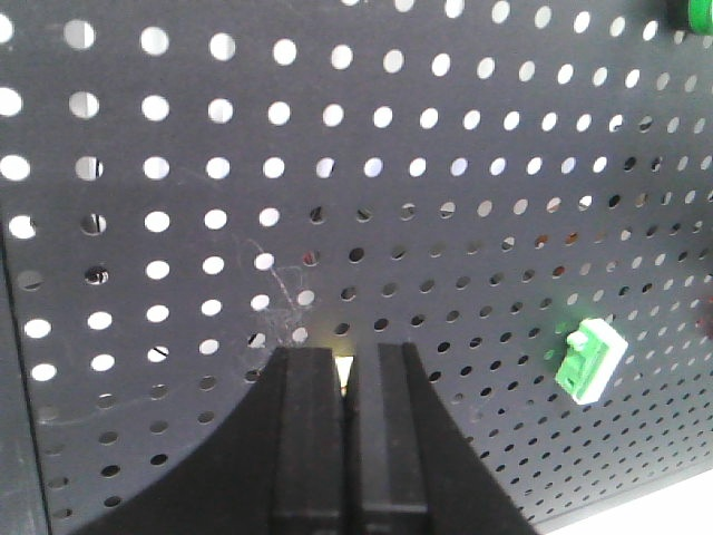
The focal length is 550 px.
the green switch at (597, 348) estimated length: 0.04 meters
